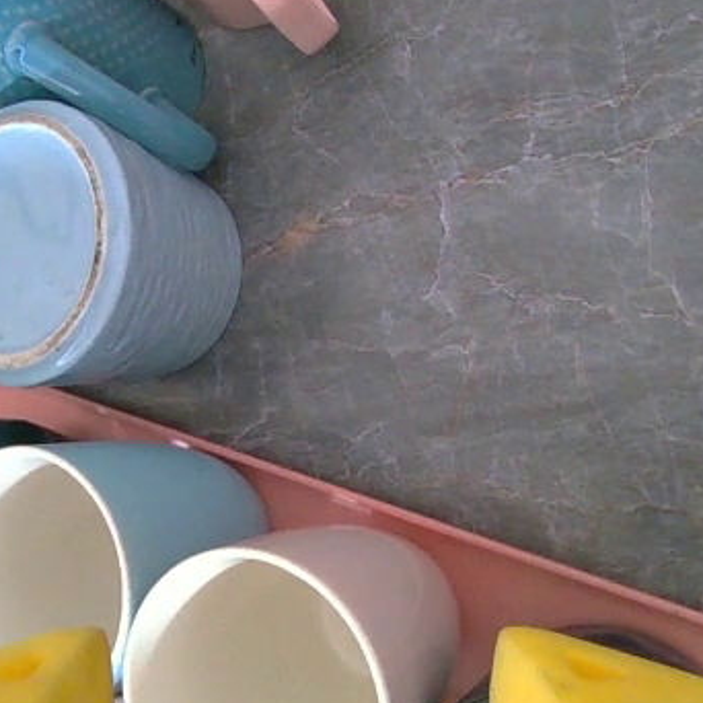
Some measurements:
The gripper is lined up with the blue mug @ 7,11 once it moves 10cm to the left and 6cm up.
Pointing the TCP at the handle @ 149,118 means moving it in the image up.
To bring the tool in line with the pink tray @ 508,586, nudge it right.
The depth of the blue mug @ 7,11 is 27cm.
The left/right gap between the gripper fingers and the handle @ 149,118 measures 6cm to the left.
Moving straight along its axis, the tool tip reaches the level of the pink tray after 15cm.
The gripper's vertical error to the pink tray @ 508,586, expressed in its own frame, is 12cm down.
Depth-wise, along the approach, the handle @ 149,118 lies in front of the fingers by 24cm.
